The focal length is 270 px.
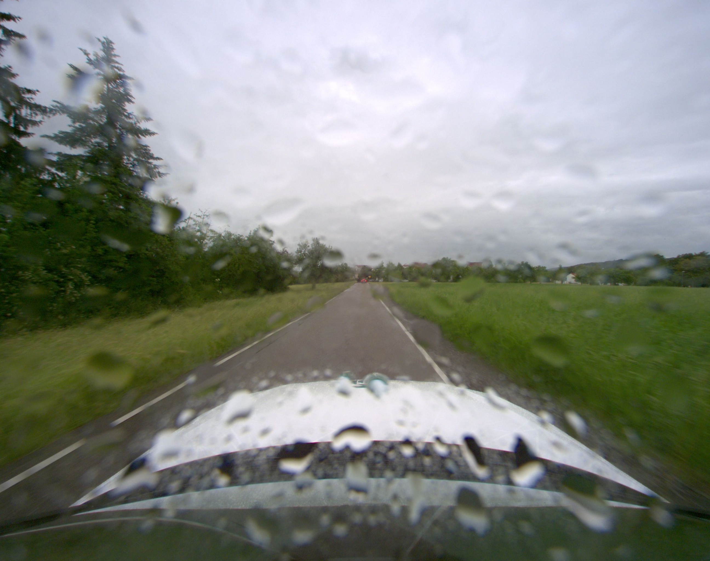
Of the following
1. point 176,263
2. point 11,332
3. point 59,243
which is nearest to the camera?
point 11,332

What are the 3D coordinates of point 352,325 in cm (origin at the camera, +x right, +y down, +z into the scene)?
(-25, 162, 940)

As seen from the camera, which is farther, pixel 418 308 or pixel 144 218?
pixel 144 218

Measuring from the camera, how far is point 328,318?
1129cm

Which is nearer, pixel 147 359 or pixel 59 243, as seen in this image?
pixel 147 359

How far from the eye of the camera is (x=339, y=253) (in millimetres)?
40031

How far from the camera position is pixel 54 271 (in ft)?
34.6

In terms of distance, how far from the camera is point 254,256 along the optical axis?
27.0m

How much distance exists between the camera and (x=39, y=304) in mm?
9801

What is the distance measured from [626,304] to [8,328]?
2158 cm

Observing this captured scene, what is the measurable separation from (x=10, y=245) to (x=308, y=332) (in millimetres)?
9980

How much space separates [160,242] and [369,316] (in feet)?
39.6

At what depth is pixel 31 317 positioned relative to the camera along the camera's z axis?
9.80m

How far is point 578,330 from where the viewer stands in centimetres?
534

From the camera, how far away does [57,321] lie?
10678mm

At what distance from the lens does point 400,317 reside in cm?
1157

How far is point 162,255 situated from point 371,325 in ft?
39.9

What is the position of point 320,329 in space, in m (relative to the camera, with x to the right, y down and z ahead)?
(-1.26, 1.63, 8.57)

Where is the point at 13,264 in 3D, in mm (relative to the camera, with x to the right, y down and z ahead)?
(-11598, -486, 8891)

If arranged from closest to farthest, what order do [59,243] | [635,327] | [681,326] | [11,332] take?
[635,327] < [681,326] < [11,332] < [59,243]

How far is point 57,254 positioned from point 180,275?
553cm

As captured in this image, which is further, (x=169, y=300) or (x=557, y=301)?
(x=169, y=300)

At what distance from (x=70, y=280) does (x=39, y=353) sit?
728 centimetres
